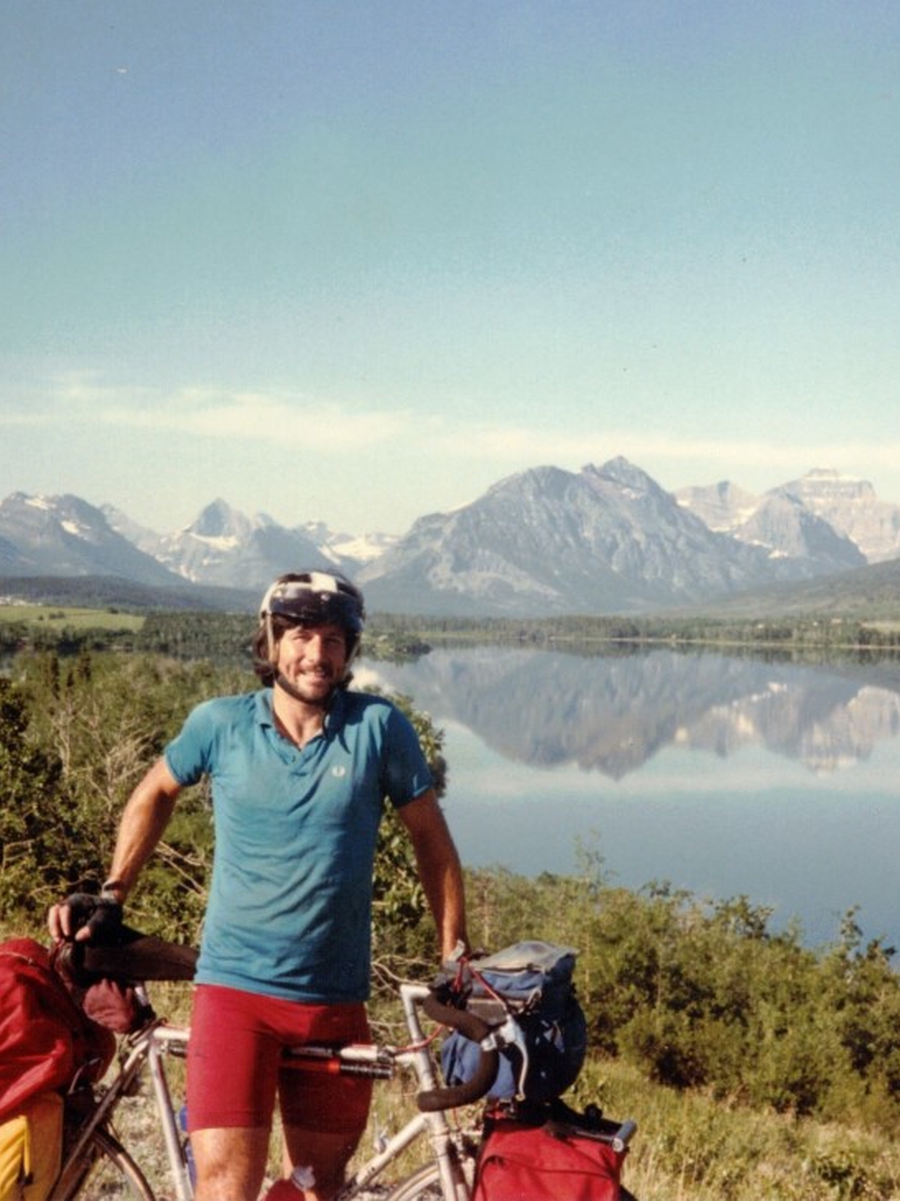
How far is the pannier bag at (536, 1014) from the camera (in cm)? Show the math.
Edge pixels: (527, 940), (527, 1102)
Real size ≈ 32.3 cm
Apparent size = 1102 − 940 = 162 px
Focal length ≈ 1220 px
Depth = focal length × real size / apparent size = 1220 × 32.3 / 162 = 243.2 cm
